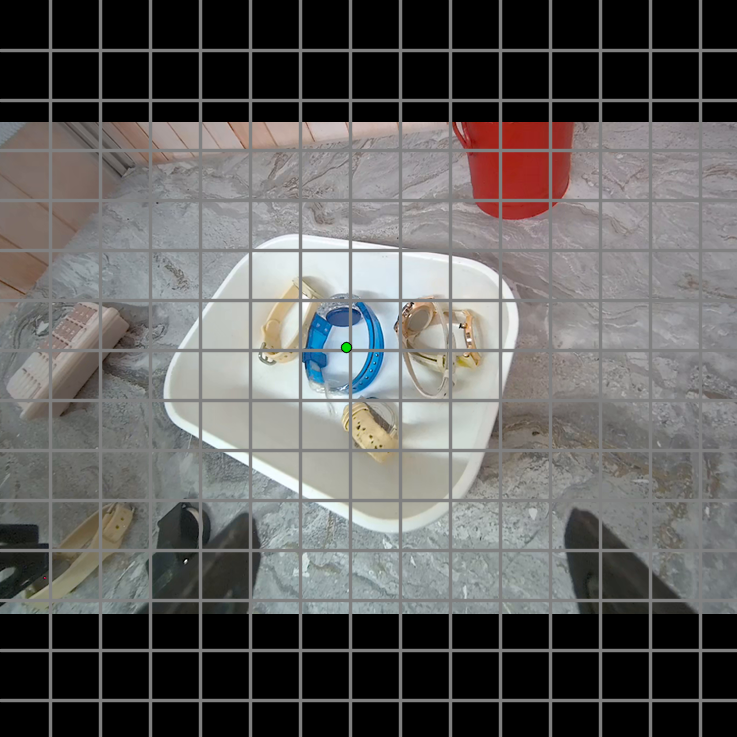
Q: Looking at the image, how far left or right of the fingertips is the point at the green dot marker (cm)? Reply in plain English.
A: About 6.6 cm to the left.
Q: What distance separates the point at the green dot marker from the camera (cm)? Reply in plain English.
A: About 32.3 cm from the camera.
